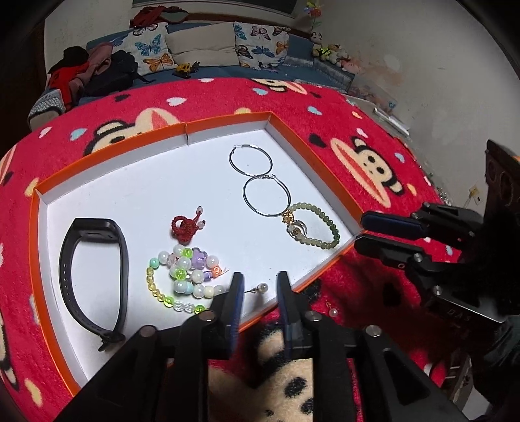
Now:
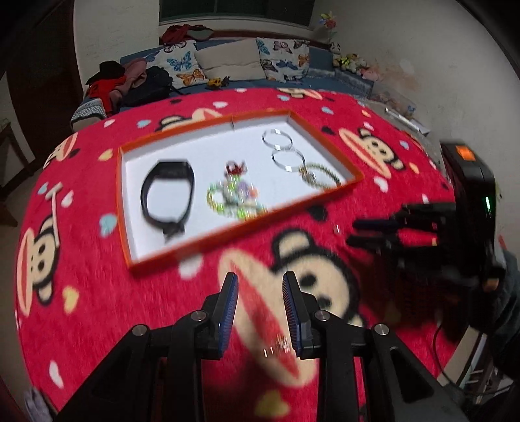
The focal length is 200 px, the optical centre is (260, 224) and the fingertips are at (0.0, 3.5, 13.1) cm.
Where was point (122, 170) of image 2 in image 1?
[40, 221]
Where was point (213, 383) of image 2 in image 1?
out of view
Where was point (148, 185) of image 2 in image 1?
[69, 253]
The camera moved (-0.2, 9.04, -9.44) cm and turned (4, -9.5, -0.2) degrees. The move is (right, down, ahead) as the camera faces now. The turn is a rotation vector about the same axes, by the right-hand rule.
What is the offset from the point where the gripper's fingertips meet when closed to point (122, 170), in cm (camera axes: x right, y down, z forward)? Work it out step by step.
Same point in image 1: (40, 221)
Lens distortion: too large to triangulate
Depth ≈ 24.2 cm
Right of the camera ≈ -20.7 cm
Down from the camera ≈ -8.2 cm
From the fingertips = (right, down, depth) - fingertips = (-20.7, -8.2, 24.2) - (0.0, 3.5, 13.1) = (-20.7, -11.7, 11.1) cm
Is that point where the fingertips would close? no
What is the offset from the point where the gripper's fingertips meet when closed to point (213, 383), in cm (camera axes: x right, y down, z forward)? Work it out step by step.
Same point in image 1: out of view, so can't triangulate
Depth ≈ 14.0 cm
Right of the camera ≈ -4.4 cm
Down from the camera ≈ 14.9 cm
From the fingertips = (right, down, depth) - fingertips = (-4.4, 14.9, 14.0) - (0.0, 3.5, 13.1) = (-4.4, 11.4, 0.9) cm
Is that point where the fingertips would close? no
